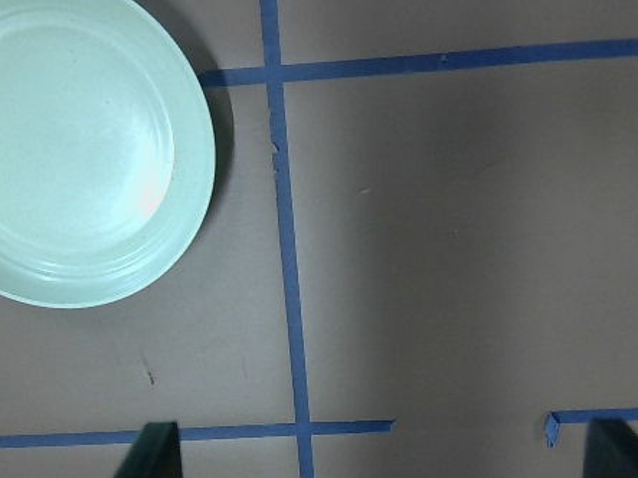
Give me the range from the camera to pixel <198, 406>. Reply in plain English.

About 45.9 centimeters.

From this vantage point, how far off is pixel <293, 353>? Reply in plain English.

Somewhere near 44.5 centimeters.

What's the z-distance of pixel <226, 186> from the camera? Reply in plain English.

42.0 centimeters or so.

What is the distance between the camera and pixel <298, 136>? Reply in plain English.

Roughly 41.0 centimeters.

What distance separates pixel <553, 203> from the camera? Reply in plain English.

Depth: 41.1 centimeters.

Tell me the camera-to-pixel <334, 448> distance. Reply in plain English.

Maybe 46.1 centimeters.

